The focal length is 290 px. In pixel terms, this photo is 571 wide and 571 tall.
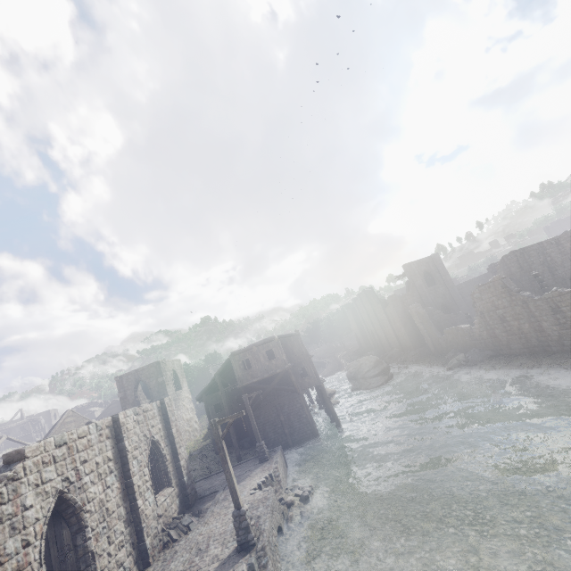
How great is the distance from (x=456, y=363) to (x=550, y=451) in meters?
19.1

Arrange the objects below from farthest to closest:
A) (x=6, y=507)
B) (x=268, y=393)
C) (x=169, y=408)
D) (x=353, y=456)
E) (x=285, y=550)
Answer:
(x=268, y=393)
(x=353, y=456)
(x=169, y=408)
(x=285, y=550)
(x=6, y=507)

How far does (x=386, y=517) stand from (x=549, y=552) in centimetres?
592

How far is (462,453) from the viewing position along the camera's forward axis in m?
16.0

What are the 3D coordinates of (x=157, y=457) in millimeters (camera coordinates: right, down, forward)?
(-7637, 10245, 17031)

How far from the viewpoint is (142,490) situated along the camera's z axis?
13.8 metres

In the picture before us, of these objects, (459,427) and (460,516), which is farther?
(459,427)

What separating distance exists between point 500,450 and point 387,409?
14.3 metres

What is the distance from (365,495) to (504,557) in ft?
23.4

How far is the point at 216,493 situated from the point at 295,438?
9.91 metres

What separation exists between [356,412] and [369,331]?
108 feet

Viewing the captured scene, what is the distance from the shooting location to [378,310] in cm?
5300

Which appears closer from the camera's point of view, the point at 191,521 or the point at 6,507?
the point at 6,507

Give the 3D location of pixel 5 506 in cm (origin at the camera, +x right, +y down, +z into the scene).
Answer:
(-823, 650, 840)

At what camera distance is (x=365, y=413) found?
30.2 m

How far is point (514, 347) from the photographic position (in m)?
26.2

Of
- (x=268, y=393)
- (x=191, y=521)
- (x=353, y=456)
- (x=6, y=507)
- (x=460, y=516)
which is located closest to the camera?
(x=6, y=507)

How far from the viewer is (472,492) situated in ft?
41.5

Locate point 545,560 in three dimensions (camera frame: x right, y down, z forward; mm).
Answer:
(7814, 8270, 8578)

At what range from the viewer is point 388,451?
64.2 ft

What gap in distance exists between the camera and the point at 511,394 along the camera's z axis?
68.4ft

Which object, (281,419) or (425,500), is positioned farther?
(281,419)

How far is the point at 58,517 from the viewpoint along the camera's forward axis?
10461 millimetres
